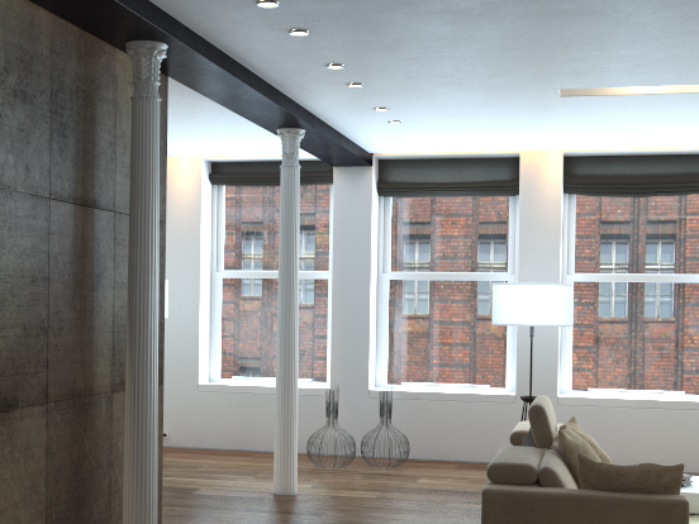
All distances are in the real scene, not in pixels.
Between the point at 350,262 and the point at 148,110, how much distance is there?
5361mm

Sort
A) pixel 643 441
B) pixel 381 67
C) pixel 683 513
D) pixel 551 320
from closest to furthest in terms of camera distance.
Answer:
pixel 683 513, pixel 381 67, pixel 551 320, pixel 643 441

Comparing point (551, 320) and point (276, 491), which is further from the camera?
point (551, 320)

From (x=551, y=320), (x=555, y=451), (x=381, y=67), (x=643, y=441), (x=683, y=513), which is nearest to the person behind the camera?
(x=683, y=513)

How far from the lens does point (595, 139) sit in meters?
10.0

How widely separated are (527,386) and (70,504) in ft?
19.7

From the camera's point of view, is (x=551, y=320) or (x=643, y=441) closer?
(x=551, y=320)

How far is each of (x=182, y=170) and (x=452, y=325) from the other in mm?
3200

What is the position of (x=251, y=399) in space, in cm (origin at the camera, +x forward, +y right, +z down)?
(1137, -100, 140)

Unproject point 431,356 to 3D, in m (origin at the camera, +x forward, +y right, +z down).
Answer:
(11.33, 0.82, 0.95)

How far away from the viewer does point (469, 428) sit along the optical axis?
35.7 ft

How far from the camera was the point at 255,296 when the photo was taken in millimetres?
11750

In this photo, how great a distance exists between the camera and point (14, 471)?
16.8 feet

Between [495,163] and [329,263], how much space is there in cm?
196

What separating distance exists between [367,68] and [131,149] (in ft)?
5.91

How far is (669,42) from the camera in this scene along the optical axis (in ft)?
20.9

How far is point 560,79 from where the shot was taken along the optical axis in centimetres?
741

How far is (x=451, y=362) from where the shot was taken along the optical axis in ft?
37.0

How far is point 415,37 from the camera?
631 centimetres

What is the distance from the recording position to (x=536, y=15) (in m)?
5.84

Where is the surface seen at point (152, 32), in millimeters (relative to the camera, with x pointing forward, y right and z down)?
(5812, -1014, -1179)

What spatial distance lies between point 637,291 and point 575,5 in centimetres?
576

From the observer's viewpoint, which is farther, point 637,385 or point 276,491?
point 637,385
